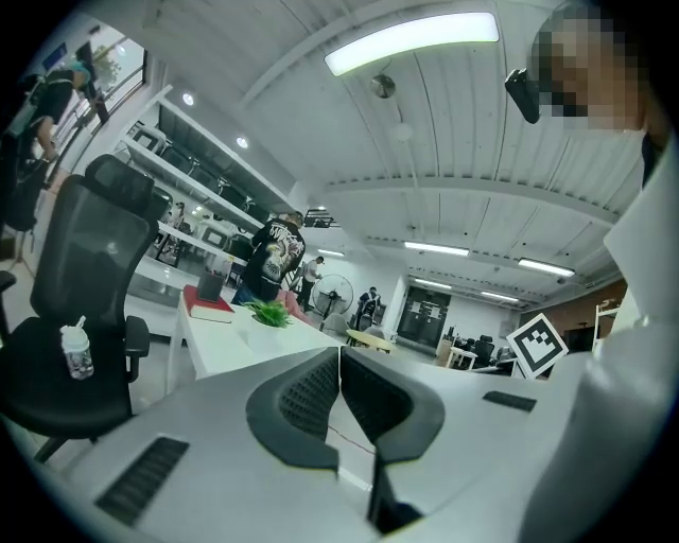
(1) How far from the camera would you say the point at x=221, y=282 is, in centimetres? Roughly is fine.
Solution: 61cm or so.
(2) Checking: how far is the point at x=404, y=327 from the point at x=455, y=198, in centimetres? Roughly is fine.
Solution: I get 441cm.
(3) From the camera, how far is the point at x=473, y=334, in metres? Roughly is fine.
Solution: About 4.35m from the camera.
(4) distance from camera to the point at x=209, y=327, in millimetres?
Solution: It's 464mm away.
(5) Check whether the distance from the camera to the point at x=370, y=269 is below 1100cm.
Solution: yes
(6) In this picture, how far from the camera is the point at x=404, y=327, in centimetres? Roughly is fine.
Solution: Around 513cm.
